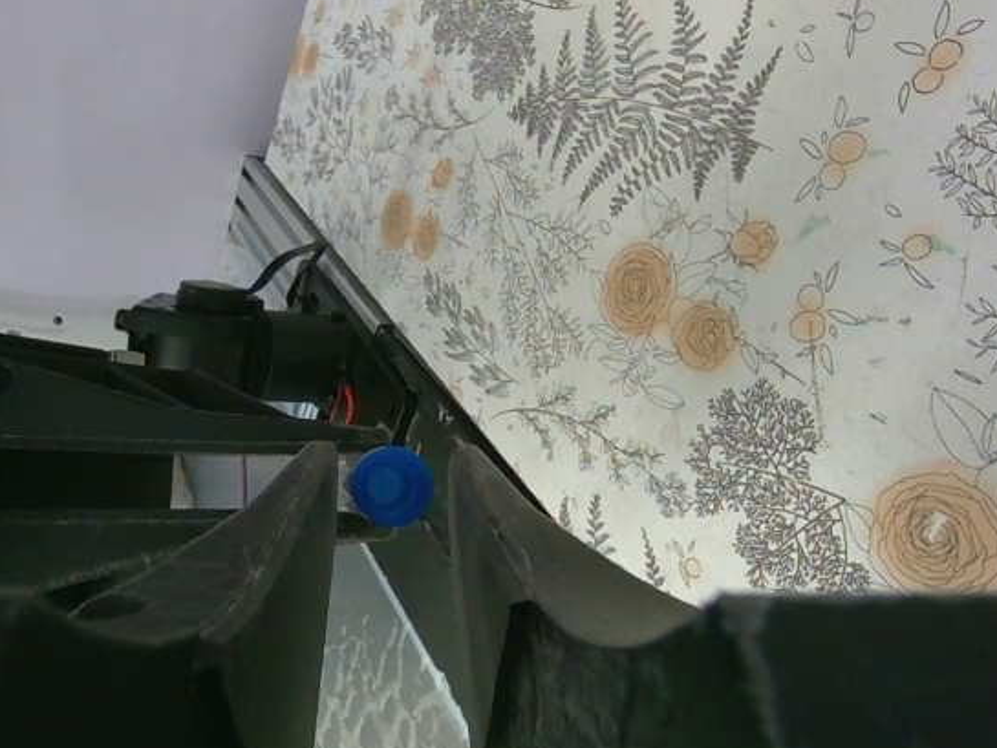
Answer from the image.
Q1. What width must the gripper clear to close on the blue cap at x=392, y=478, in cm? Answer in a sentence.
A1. To grasp the blue cap at x=392, y=478, the gripper must open about 1.3 centimeters.

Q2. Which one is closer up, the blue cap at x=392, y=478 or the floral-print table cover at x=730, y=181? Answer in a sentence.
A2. From the camera's viewpoint, the closer of the blue cap at x=392, y=478 and the floral-print table cover at x=730, y=181 is the blue cap.

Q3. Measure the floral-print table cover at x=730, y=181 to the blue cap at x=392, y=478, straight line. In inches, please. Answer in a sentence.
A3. The vector from the floral-print table cover at x=730, y=181 to the blue cap at x=392, y=478 has a length of 9.2 inches.

